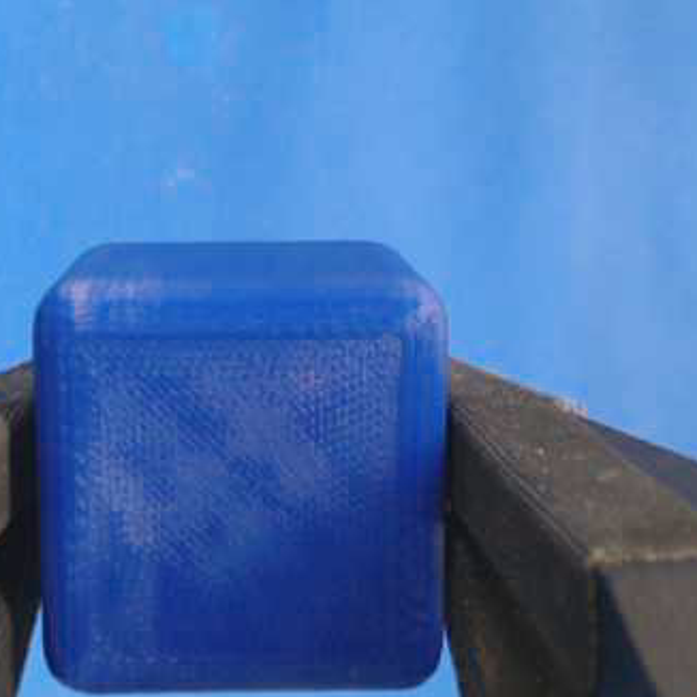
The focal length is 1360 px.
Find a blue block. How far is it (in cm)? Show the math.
Pixel: (242, 462)
Opposite edges: (38, 470), (445, 464)
Span in pixels = sqrt((445 - 38)^2 + (470 - 464)^2) = 407 px
Physical span: about 3.7 cm
Distance from the camera = focal length * physical span / span in pixels = 1360 * 3.7 / 407 = 12.4 cm
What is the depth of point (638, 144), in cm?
29.1
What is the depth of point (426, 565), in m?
0.126
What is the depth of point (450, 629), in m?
0.140
